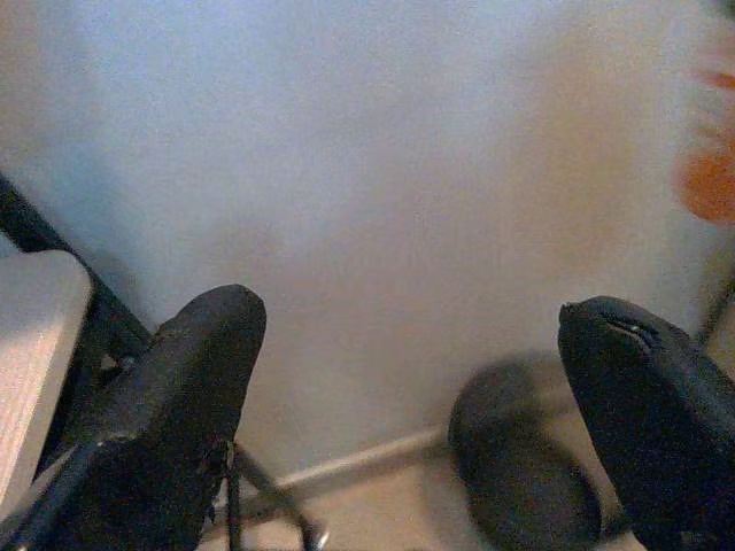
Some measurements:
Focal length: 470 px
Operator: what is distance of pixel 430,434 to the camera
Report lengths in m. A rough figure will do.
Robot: roughly 0.80 m
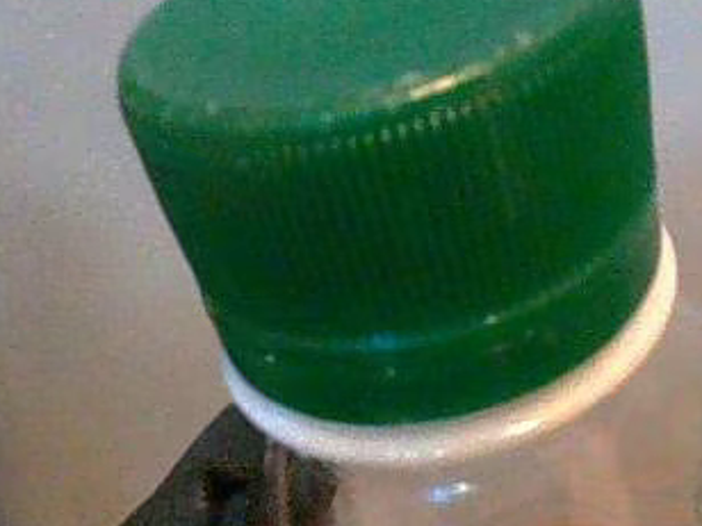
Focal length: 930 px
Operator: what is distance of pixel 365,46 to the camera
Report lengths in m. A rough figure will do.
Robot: roughly 0.06 m
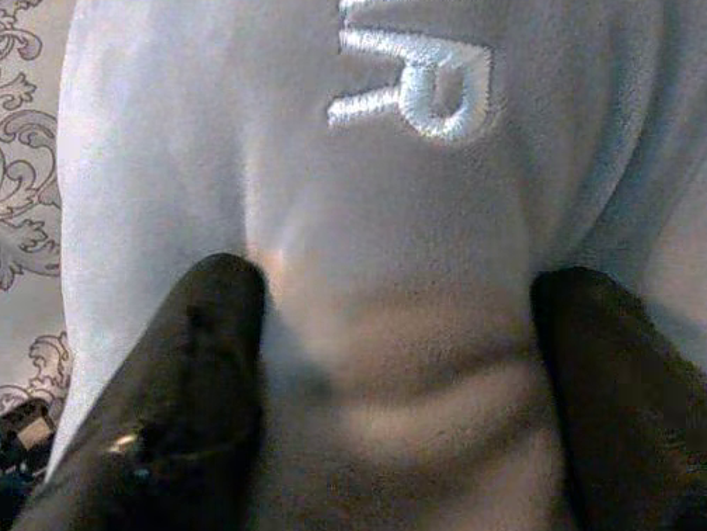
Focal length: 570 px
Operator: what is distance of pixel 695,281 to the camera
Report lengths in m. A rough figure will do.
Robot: roughly 0.10 m
